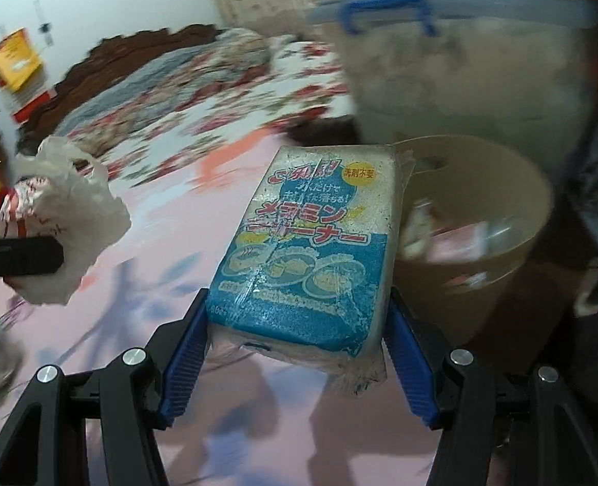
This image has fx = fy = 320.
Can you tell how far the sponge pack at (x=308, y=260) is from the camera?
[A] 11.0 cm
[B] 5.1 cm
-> A
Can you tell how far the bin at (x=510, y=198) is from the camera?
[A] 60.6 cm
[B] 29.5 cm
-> B
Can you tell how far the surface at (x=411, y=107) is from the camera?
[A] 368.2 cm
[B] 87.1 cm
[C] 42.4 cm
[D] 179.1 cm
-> C
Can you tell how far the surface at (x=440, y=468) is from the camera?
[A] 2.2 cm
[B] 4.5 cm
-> B
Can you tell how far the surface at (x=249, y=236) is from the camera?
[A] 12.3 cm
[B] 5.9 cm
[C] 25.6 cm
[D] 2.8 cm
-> A
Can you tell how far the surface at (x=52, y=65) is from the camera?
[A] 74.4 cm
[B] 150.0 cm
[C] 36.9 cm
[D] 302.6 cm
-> B
